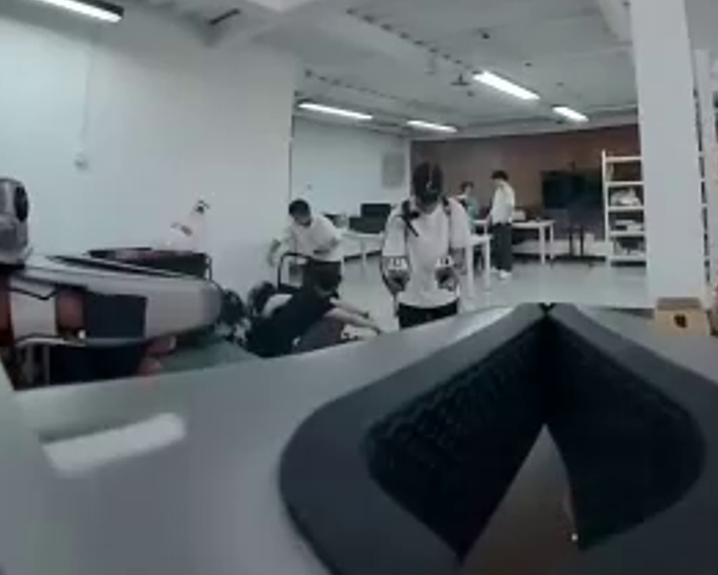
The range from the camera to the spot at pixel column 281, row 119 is 4.0 m.
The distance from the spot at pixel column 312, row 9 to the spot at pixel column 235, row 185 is 1.9 m.
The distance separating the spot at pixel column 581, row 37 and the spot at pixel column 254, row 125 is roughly 3.1 m.
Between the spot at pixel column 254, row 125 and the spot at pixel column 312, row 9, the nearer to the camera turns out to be the spot at pixel column 312, row 9.
